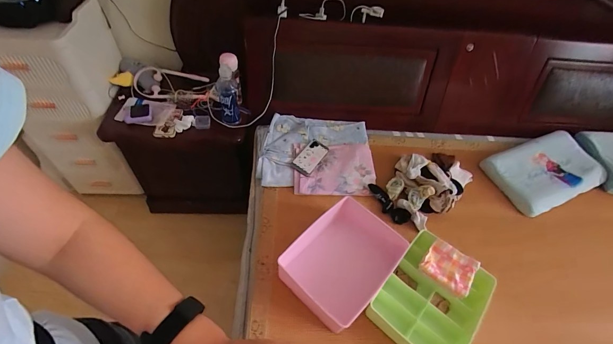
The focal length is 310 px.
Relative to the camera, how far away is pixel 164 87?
47.10 inches

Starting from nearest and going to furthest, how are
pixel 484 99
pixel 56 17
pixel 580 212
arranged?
pixel 56 17 → pixel 580 212 → pixel 484 99

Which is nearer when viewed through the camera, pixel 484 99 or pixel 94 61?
pixel 94 61

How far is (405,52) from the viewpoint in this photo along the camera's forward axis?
1109mm

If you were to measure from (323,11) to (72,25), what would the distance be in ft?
2.76

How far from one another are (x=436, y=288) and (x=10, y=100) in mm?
933

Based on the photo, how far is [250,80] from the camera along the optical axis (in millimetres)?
1380

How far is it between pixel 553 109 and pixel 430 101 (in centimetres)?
49.9

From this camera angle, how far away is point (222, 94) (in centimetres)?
104.1

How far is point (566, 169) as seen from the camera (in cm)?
119.2

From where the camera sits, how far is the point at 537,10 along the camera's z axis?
1195 millimetres

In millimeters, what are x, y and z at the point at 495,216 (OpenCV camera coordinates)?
(644, 151, 1040)

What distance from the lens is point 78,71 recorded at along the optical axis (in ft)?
3.50

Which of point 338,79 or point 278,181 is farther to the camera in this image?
point 338,79

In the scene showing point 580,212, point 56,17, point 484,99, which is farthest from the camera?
point 484,99

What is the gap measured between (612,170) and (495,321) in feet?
2.83

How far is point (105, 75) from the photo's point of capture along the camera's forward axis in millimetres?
1148

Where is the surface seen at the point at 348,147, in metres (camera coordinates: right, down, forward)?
(0.160, -0.093, 1.159)

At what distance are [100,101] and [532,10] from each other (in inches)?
65.95

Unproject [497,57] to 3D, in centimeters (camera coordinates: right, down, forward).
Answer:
(71.5, -42.7, 115.0)

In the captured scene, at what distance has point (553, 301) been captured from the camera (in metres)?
0.88

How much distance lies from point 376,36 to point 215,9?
0.67 meters

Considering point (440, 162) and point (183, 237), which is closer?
point (440, 162)
